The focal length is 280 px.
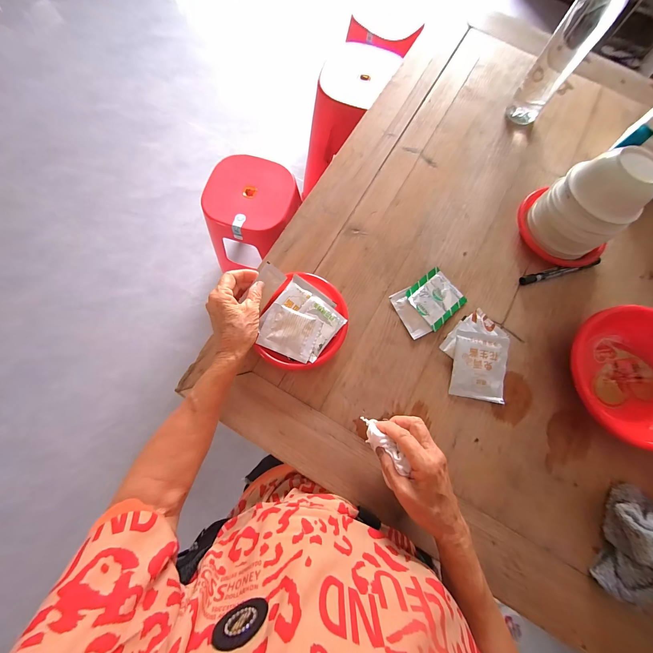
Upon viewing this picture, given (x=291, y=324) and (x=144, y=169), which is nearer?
(x=291, y=324)

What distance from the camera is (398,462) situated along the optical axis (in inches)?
12.60

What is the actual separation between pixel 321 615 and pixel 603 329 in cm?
47.1

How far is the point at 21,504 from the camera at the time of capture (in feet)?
3.61

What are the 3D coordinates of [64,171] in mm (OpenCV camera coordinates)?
(-1329, -787, 1430)

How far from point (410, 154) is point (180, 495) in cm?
62.0

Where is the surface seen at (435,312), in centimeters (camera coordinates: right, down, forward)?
(16.7, -2.1, 43.3)

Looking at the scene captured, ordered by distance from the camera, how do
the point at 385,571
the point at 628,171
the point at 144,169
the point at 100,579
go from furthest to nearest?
1. the point at 144,169
2. the point at 628,171
3. the point at 385,571
4. the point at 100,579

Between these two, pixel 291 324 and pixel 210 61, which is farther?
pixel 210 61

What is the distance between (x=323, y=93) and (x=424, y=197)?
67.1 centimetres

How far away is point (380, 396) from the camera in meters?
0.41

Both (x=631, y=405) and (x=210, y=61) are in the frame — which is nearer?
(x=631, y=405)

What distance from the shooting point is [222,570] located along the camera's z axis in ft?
0.84

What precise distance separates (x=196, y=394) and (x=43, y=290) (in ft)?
5.14

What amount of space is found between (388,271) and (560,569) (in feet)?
1.50

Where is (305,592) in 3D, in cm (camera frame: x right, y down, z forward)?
(-1.6, 19.8, 21.0)

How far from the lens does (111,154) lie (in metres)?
1.49

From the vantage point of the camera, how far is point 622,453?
0.41 metres

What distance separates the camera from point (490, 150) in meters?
0.52

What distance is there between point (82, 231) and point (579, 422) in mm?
1954

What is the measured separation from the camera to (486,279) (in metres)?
0.46

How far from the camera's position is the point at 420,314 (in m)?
0.43

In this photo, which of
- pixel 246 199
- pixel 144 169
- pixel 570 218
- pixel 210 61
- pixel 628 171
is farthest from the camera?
pixel 210 61
